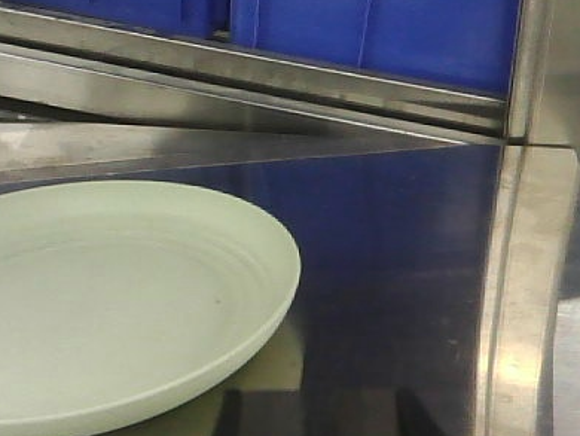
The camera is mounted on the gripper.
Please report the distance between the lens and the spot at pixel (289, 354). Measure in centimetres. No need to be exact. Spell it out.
Thirty-five centimetres
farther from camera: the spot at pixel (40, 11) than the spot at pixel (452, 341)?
Yep
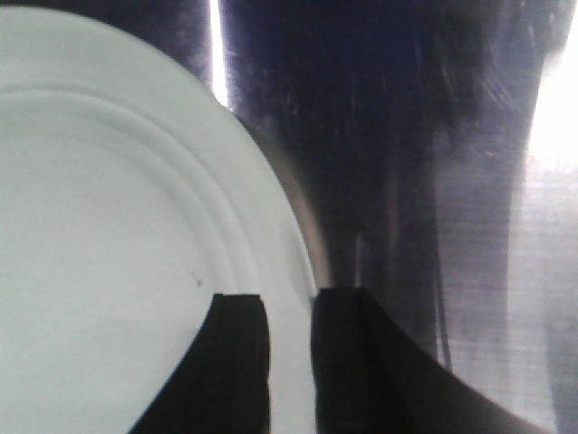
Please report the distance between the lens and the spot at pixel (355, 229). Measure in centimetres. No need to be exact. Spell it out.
Sixteen centimetres
